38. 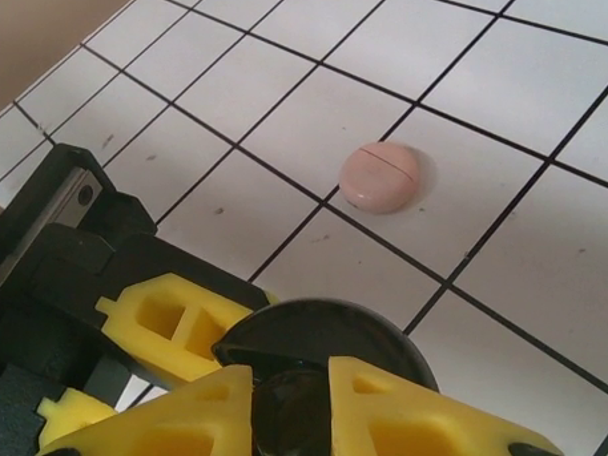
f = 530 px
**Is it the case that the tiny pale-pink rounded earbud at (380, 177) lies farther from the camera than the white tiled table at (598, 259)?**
Yes

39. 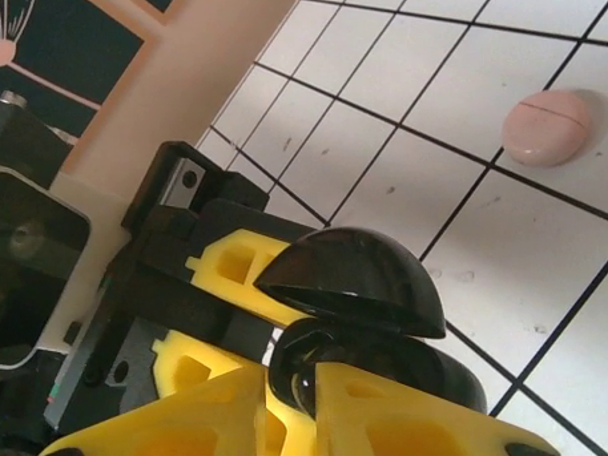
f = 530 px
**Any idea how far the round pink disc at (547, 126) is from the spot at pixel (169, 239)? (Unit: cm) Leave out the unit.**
25.1

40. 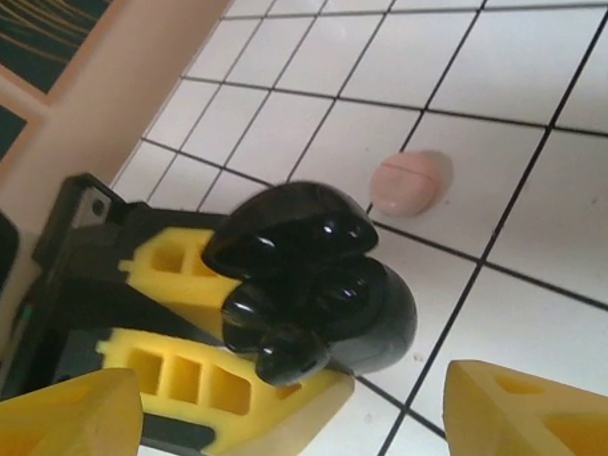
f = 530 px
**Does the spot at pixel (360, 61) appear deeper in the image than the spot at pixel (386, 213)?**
Yes

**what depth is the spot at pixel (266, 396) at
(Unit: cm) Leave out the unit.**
12.9

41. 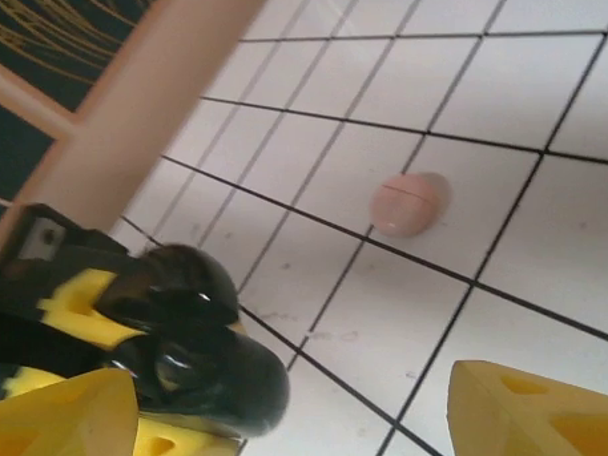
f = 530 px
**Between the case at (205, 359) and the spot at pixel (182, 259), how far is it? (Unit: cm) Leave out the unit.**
2.3

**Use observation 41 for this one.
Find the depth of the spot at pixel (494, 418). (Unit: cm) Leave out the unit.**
7.6

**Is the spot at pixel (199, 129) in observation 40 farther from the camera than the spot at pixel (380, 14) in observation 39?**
Yes

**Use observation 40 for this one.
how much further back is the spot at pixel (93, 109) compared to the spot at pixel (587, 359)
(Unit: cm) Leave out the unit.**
43.3

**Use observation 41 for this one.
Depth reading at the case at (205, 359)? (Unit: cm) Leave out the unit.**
11.7

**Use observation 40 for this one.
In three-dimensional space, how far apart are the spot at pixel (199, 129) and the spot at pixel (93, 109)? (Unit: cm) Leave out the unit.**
20.4

